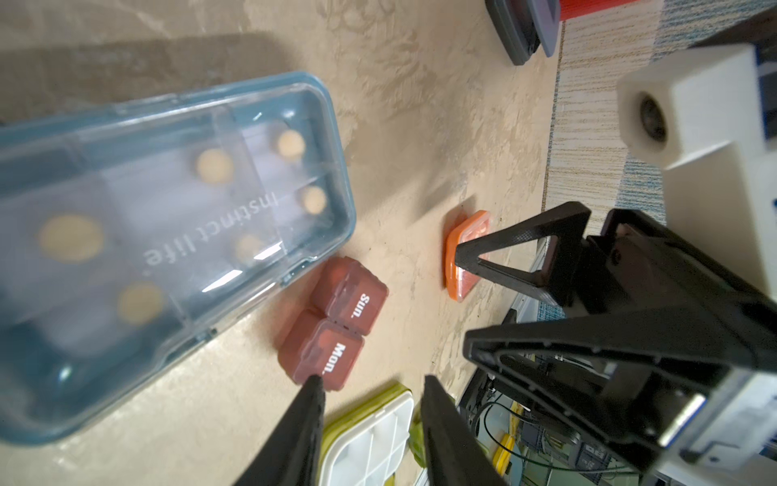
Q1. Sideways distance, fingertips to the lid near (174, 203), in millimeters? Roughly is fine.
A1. Left by 62 mm.

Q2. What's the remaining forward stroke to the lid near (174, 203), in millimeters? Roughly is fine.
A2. 17 mm.

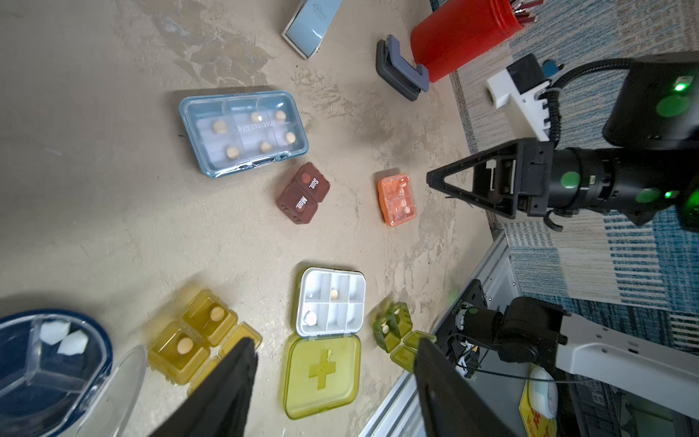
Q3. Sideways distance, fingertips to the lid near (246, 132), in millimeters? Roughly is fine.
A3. Left by 85 mm.

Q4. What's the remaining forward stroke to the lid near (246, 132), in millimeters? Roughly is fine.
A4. 173 mm.

